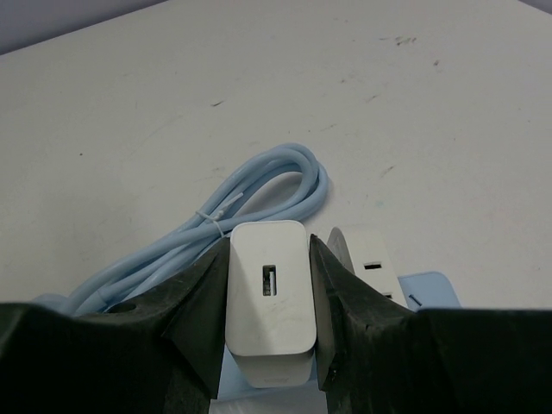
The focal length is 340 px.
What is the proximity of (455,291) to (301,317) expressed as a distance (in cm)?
12.7

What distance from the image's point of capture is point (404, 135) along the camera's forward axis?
270 mm

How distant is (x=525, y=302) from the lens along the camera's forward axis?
195 mm

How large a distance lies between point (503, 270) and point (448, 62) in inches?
8.25

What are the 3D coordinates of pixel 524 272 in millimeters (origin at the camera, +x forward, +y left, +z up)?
(204, -147, -41)

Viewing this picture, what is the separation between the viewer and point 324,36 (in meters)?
0.361

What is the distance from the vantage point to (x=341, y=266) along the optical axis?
109 mm

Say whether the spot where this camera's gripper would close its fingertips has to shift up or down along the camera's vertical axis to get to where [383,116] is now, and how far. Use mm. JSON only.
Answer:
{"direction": "up", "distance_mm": 93}

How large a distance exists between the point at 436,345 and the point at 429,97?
0.997ft

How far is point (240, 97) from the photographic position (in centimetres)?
32.7

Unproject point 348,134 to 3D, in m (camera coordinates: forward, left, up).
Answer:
(0.274, -0.053, 0.057)

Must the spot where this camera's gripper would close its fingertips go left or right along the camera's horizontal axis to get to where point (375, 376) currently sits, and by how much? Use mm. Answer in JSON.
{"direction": "right", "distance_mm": 19}

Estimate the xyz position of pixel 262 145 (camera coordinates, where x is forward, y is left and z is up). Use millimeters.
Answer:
(284, 17, 50)

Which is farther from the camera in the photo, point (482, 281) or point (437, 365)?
point (482, 281)

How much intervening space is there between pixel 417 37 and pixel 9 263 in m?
0.408

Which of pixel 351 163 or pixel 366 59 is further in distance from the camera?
pixel 366 59

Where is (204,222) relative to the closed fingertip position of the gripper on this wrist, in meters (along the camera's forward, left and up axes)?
(0.068, 0.045, 0.008)

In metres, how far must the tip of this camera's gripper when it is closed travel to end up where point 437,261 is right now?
0.120

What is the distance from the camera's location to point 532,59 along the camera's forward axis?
12.45 inches

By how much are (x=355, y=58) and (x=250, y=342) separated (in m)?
0.299

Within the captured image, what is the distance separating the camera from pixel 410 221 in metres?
0.227

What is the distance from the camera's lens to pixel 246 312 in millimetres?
118

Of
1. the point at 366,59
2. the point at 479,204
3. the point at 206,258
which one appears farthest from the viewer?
the point at 366,59

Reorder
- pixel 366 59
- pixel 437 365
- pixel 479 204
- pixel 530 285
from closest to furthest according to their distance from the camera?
pixel 437 365, pixel 530 285, pixel 479 204, pixel 366 59

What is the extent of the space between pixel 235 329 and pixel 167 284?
0.108ft

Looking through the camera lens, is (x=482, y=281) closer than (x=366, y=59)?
Yes

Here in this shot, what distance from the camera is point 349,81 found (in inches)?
12.21
